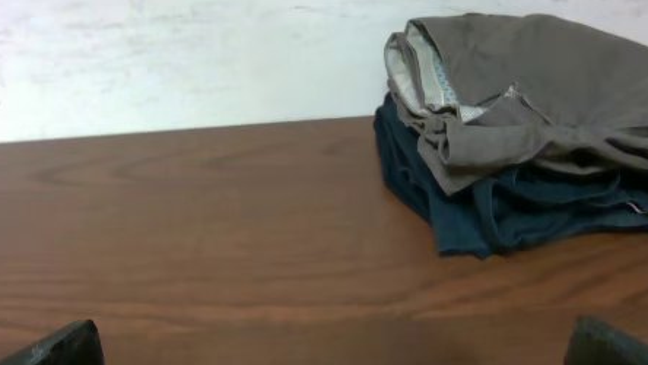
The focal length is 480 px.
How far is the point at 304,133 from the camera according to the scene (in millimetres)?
594

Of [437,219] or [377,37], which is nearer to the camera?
[437,219]

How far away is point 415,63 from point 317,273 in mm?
233

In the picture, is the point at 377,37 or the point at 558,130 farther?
the point at 377,37

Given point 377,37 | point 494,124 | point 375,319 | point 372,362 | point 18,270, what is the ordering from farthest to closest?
1. point 377,37
2. point 18,270
3. point 494,124
4. point 375,319
5. point 372,362

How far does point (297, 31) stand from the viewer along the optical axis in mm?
570

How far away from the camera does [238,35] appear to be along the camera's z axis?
57.3cm

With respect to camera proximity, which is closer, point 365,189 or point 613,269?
point 613,269

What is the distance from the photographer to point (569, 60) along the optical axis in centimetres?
44.0

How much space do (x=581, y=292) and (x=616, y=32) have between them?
39.5 cm

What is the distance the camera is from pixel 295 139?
579 mm

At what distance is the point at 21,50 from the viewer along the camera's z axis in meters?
0.58

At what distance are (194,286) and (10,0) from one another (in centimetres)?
43.7

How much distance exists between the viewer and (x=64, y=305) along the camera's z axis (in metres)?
0.36

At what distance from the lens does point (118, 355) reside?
0.31 meters

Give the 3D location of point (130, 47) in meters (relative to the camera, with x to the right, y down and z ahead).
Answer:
(-0.236, -0.165, 0.580)

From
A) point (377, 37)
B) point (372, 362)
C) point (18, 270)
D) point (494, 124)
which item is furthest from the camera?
point (377, 37)

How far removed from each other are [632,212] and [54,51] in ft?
2.09

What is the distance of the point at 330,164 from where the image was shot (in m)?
0.52

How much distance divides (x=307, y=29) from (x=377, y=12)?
8.6 cm

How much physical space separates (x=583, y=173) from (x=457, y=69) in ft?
0.57

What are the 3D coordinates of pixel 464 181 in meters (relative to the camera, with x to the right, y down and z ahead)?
(0.100, 0.000, 0.336)

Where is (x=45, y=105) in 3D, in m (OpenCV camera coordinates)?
(-0.362, -0.100, 0.619)
